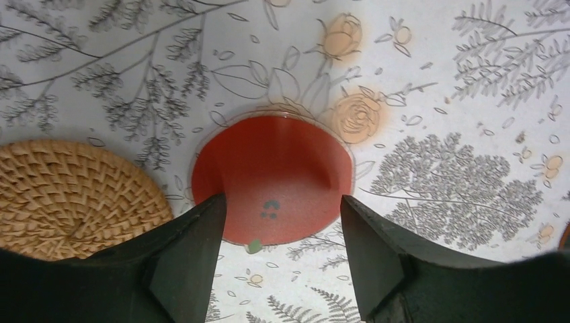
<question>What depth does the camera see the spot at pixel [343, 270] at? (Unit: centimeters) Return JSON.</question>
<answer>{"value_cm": 19.1}</answer>
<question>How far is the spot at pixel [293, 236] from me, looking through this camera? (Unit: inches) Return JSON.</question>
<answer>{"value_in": 6.7}</answer>
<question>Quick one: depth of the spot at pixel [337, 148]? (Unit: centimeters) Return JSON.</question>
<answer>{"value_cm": 15.2}</answer>
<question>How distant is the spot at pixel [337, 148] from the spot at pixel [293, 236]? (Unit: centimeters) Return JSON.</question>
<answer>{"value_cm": 5.9}</answer>
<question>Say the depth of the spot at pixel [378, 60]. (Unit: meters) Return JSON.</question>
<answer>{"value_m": 0.137}</answer>
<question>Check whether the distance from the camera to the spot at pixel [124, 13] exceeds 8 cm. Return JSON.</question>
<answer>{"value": true}</answer>
